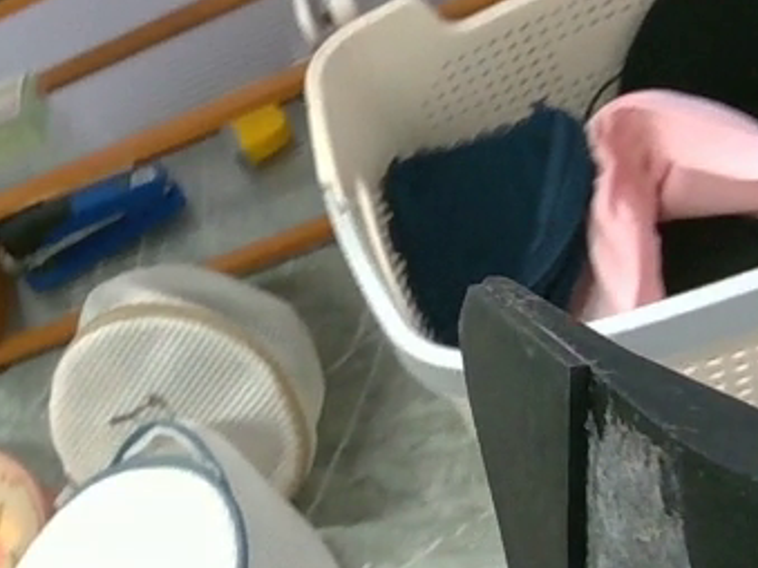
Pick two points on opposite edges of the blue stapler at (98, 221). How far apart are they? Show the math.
Real span ≈ 14.8 cm
Edge pixels: (13, 261), (175, 185)
Span in pixels = sqrt((175 - 13)^2 + (261 - 185)^2) = 179 px
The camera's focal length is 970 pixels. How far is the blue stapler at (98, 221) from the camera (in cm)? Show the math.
Distance = focal length * real span / span in pixels = 970 * 14.8 / 179 = 80.2 cm
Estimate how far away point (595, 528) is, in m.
0.093
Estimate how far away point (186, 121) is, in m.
0.643
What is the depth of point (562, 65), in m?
0.608
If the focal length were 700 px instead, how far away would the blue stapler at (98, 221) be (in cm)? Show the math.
Distance = focal length * real span / span in pixels = 700 * 14.8 / 179 = 57.9 cm
